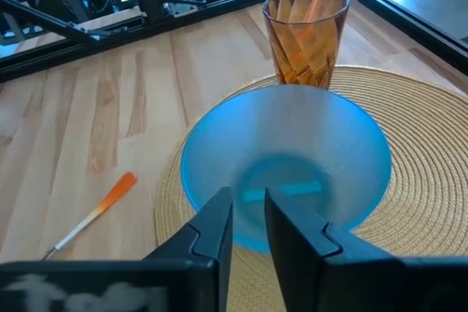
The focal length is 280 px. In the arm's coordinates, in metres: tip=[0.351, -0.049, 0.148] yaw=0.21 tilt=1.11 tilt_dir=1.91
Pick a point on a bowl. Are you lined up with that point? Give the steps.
Bowl: at (287, 138)
Where the gripper would land if lowered straight down: (287, 306)
Gap right in the image ≈ 0.023 m
Gap up in the image ≈ 0.164 m
Image right, in the arm's axes = (cos(yaw), sin(yaw)) = (cos(0.21), sin(0.21)) = (0.978, 0.208)
Image up, in the arm's axes = (-sin(yaw), cos(yaw)) = (-0.208, 0.978)
Move = gap right × image right + gap up × image up = 0.023 × (0.978, 0.208) + 0.164 × (-0.208, 0.978) = (-0.012, 0.165) m
Goal = tip + move = (0.351, -0.049) + (-0.012, 0.165) = (0.339, 0.116) m
Distance to move = √((-0.012)² + 0.165²) = 0.165 m
Lined up (within 0.02 m)? 0.165 ≥ 0.02, so no
